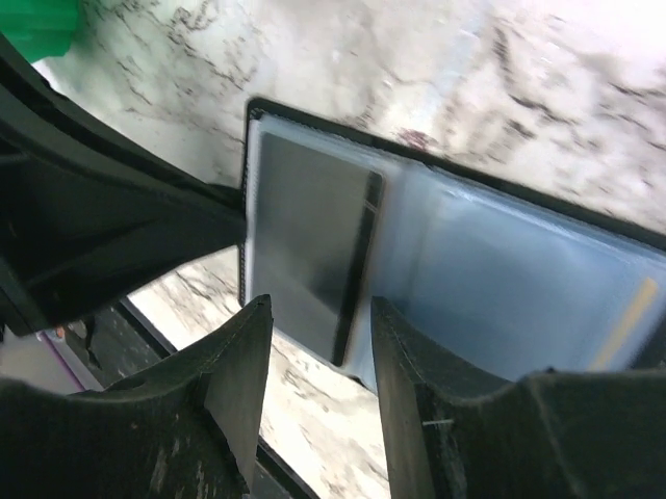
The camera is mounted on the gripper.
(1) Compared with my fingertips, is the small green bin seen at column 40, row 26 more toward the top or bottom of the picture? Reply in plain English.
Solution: The small green bin seen at column 40, row 26 is closer to the top edge than the fingertips.
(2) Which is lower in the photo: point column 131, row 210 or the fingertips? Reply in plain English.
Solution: In the photo, the fingertips appear lower than point column 131, row 210.
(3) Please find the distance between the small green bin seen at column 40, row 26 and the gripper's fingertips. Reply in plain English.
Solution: The gap from the gripper tips to the small green bin seen at column 40, row 26 is around 7 inches.
